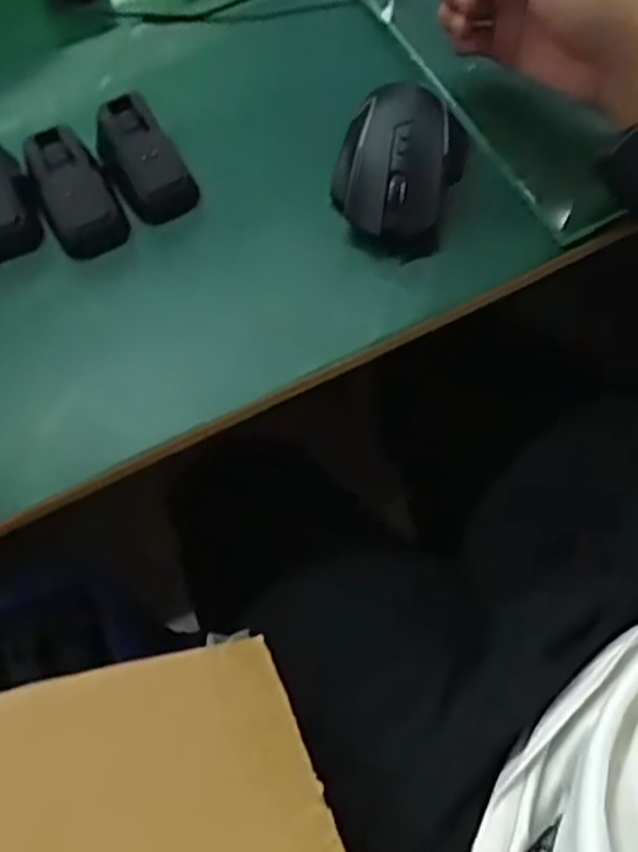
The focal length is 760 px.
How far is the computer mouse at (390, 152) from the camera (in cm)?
47.7
